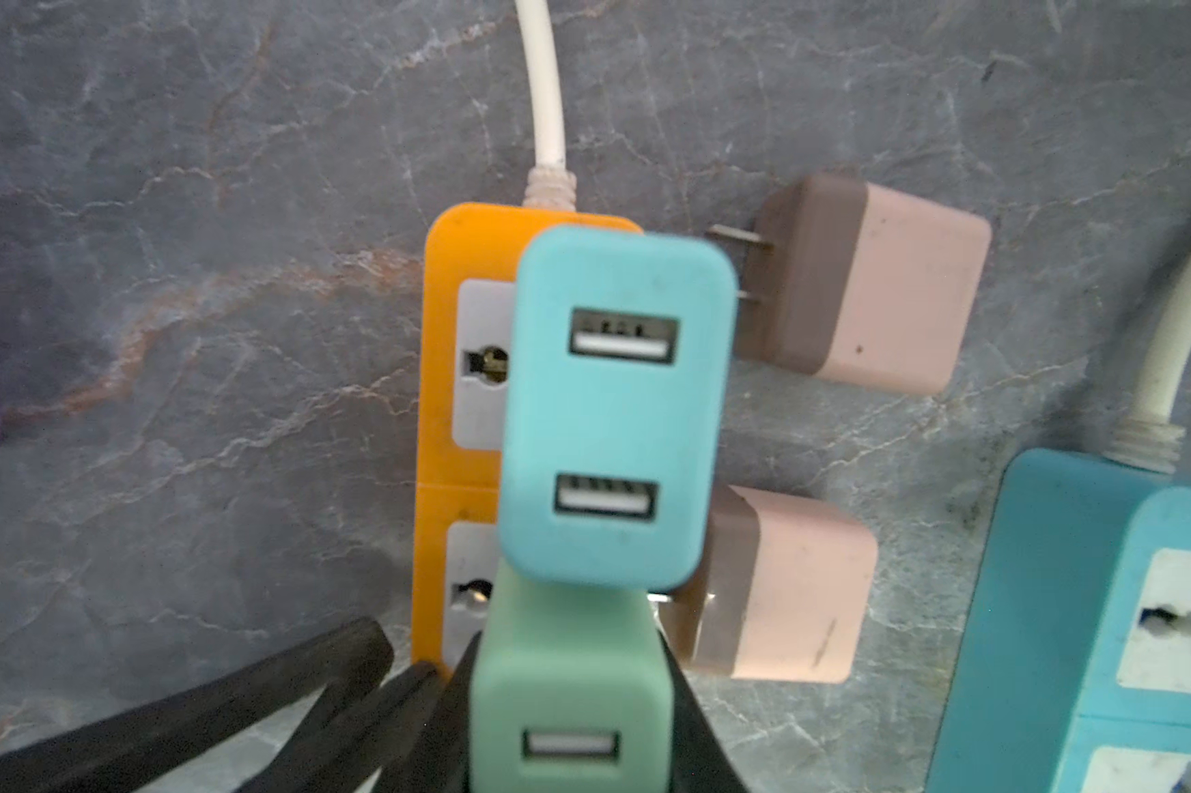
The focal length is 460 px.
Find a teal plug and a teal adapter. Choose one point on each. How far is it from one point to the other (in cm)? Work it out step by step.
Teal plug: at (572, 692), depth ≈ 5.6 cm
Teal adapter: at (622, 336), depth ≈ 5.3 cm
Offset across the image ≈ 4.0 cm
Depth offset = 5.6 - 5.3 = 0.3 cm
Total distance = √(offset across the image² + depth offset²) = √(4.0² + 0.3²) = 4.0 cm
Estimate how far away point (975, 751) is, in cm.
13.7
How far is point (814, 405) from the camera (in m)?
0.133
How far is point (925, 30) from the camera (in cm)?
12.0
